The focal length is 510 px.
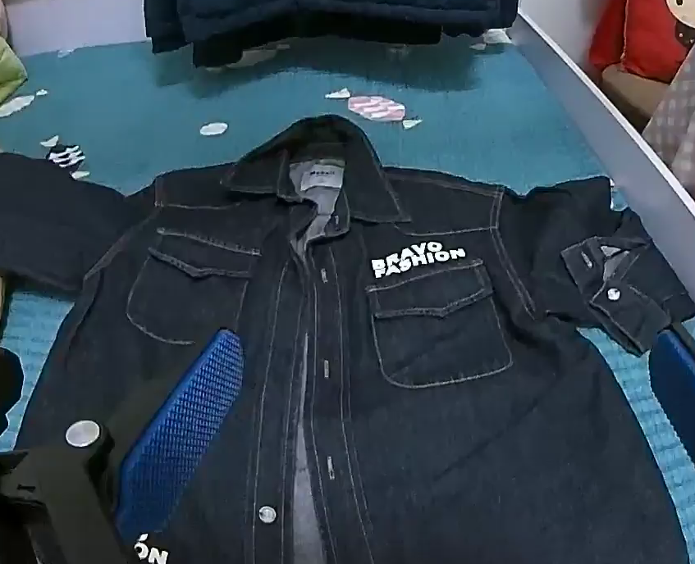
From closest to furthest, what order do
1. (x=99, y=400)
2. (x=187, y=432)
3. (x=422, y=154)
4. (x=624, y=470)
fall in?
(x=187, y=432), (x=624, y=470), (x=99, y=400), (x=422, y=154)

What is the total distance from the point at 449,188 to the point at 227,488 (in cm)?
42.0

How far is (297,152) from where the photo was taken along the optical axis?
0.66 meters

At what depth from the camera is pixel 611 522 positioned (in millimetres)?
313

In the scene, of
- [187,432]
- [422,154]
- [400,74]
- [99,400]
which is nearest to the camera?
[187,432]

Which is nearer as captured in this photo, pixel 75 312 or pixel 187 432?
pixel 187 432

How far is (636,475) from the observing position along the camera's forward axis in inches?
12.93

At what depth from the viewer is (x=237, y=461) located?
380mm

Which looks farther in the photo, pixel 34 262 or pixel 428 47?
pixel 428 47

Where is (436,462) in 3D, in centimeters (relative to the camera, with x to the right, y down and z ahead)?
(6.3, 14.3, 37.6)

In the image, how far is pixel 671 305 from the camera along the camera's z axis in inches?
16.88

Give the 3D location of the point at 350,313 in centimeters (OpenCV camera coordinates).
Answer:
(0.3, 3.0, 48.3)

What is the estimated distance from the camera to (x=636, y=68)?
873mm

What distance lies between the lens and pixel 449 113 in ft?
2.41

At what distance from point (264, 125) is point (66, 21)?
696mm

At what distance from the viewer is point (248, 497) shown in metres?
0.36

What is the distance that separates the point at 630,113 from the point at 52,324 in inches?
39.66

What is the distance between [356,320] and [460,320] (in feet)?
0.32

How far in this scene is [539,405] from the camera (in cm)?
39.4

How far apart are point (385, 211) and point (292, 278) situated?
5.35 inches

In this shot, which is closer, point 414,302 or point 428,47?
point 414,302

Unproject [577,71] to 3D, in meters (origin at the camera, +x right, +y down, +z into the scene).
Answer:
(0.347, -0.318, 0.671)

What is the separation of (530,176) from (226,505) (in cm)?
52.5
